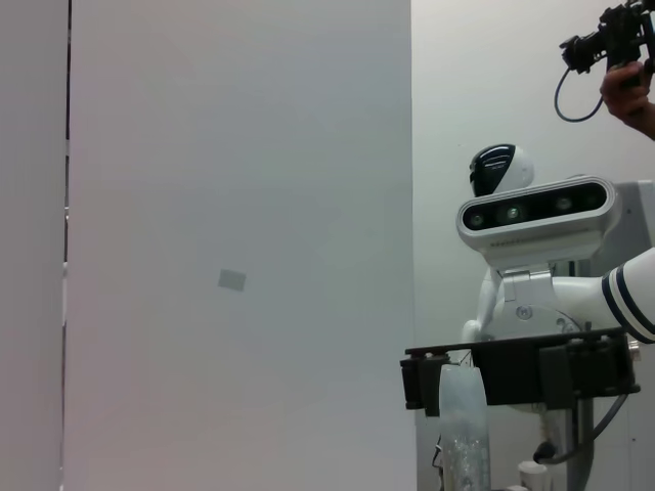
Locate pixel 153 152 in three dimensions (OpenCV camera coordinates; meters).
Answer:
(-0.194, -0.110, 0.725)

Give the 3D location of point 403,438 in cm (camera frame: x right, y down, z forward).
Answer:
(9.0, 20.6, 67.5)

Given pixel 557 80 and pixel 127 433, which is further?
pixel 557 80

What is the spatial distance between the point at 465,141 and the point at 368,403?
85.57 inches

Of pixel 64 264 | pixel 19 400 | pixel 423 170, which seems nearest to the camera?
pixel 19 400

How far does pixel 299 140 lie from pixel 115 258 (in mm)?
252

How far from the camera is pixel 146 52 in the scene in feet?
2.407

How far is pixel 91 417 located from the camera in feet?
2.348

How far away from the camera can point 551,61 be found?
105.92 inches

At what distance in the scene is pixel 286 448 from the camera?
0.687 metres

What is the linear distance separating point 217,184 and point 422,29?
7.583 feet

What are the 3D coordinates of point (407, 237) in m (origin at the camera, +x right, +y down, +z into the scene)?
(0.097, -0.011, 0.689)

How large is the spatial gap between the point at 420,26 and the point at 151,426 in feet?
8.075

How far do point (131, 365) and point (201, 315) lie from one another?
9.8 cm

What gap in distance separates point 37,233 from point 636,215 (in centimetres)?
175.8

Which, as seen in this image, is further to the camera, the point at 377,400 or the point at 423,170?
the point at 423,170

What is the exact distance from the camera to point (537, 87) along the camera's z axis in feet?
8.821

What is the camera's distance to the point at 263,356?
69.6 cm

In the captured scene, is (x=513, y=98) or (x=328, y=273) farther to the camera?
(x=513, y=98)

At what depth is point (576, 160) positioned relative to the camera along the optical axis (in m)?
2.640

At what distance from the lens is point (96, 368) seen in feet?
2.356

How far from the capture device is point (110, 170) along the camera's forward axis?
2.395 ft

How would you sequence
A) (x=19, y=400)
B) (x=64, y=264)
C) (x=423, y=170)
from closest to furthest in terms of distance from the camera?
(x=19, y=400) < (x=64, y=264) < (x=423, y=170)
